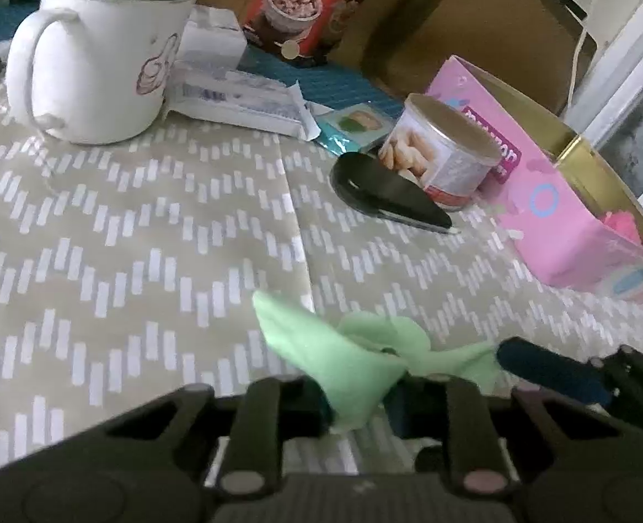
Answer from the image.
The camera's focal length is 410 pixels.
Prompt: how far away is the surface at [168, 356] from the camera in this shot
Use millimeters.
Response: The camera is 139 millimeters from the surface at [168, 356].

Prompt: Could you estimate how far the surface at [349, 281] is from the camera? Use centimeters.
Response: Its depth is about 20 centimeters.

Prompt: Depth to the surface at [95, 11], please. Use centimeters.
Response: About 13 centimeters from the camera.

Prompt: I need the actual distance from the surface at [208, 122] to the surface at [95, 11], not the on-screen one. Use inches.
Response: Straight line: 5 inches.

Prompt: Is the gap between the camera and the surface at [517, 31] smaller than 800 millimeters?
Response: yes

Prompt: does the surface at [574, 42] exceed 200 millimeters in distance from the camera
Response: yes

